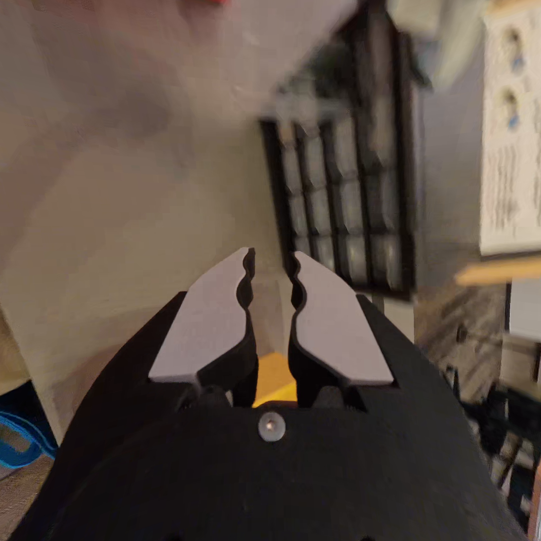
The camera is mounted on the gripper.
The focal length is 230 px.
(1) Pick the farther one: the spot at column 266, row 58 or the spot at column 403, row 170.
Solution: spot at column 266, row 58
(2) Pick the farther one: the spot at column 285, row 338 or the spot at column 448, row 539.
Solution: spot at column 285, row 338
(3) Pick the farther one: the spot at column 19, row 337 or the spot at column 77, row 536.
Solution: spot at column 19, row 337
(4) What's the 3D distance the spot at column 403, row 170 to the spot at column 19, row 337 (cm)? Just the number.
Solution: 39.7
(5) how far away is the spot at column 77, row 536 from the spot at column 285, row 338
In cm, please. Just the number.
Solution: 38.6
